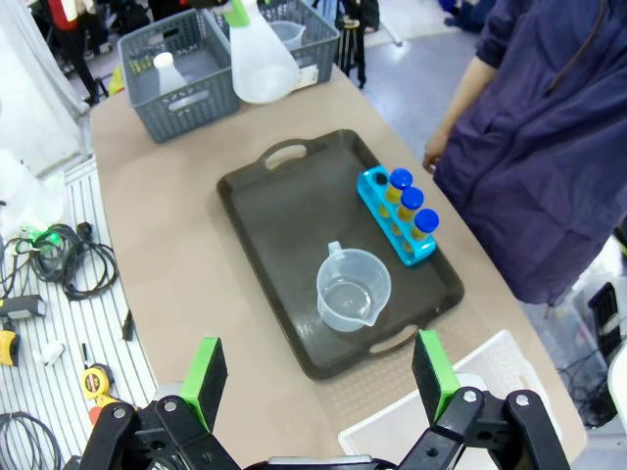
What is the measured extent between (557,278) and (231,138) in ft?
2.30

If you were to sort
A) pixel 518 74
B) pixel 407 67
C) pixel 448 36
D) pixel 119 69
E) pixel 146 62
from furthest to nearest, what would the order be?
pixel 448 36
pixel 407 67
pixel 119 69
pixel 146 62
pixel 518 74

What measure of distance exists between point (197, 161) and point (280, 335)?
378mm

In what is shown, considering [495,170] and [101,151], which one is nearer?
[495,170]

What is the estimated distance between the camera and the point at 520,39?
44.9 centimetres

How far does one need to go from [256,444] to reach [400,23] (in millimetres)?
2873

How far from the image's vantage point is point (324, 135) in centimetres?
65.9

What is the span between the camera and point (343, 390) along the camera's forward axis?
19.55 inches

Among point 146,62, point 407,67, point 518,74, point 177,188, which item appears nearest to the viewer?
point 518,74

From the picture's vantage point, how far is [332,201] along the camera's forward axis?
62.5 centimetres

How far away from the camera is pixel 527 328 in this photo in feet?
1.73

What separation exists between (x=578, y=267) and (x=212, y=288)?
65.7cm

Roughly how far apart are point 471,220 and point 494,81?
280 mm

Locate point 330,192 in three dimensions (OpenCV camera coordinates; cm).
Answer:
(2.9, -8.8, 63.3)

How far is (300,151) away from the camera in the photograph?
0.67m

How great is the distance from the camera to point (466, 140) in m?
0.61

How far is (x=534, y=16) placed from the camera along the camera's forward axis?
16.08 inches

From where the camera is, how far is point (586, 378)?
1264mm

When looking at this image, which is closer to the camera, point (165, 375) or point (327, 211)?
point (165, 375)

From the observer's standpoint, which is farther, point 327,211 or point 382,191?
point 327,211

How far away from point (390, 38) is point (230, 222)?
7.603 feet

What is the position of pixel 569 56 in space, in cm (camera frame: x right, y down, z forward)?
(38.4, -27.8, 38.1)

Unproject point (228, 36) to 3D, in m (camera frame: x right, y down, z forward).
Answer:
(-0.225, -0.540, 0.813)
